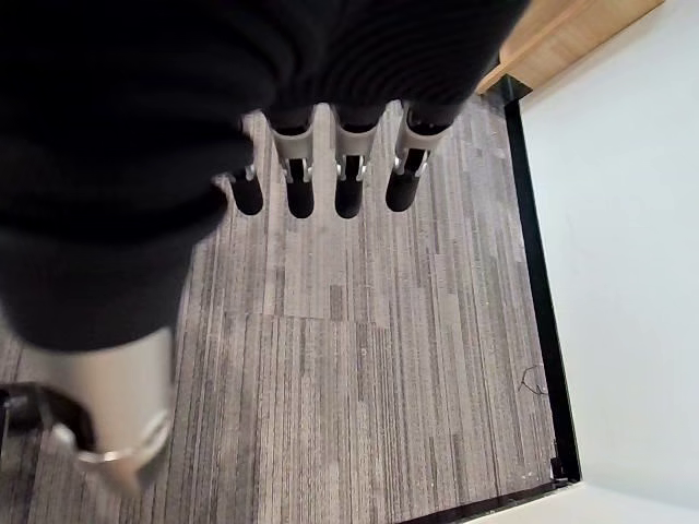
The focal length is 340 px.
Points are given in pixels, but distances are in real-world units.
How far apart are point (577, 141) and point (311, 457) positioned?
3.646ft

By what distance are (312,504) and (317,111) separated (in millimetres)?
779

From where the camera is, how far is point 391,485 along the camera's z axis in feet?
2.120

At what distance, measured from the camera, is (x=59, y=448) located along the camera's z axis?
45.4cm

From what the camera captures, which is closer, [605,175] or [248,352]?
[248,352]

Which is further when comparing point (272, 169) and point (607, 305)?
point (607, 305)

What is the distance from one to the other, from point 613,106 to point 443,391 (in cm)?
91.0

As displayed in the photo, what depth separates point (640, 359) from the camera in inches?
32.94

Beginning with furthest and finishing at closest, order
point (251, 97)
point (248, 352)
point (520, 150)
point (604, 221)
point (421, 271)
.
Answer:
point (520, 150)
point (604, 221)
point (421, 271)
point (248, 352)
point (251, 97)

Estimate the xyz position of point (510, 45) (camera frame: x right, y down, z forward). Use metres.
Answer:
(0.510, -0.720, 1.036)

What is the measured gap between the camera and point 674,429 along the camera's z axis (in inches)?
30.25

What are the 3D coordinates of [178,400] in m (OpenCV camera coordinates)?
(-0.241, 0.173, 0.507)

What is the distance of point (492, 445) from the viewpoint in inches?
31.43

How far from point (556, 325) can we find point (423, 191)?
0.559m

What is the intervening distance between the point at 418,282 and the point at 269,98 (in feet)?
2.513

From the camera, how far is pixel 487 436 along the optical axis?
798 millimetres

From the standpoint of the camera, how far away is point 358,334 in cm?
68.7

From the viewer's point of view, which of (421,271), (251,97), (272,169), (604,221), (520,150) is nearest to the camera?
(251,97)

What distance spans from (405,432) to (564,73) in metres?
1.159

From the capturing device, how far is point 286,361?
1.966 feet

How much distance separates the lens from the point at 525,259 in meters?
1.038

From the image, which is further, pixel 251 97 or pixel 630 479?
pixel 630 479

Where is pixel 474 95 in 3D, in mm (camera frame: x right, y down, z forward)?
(424, -600, 1098)
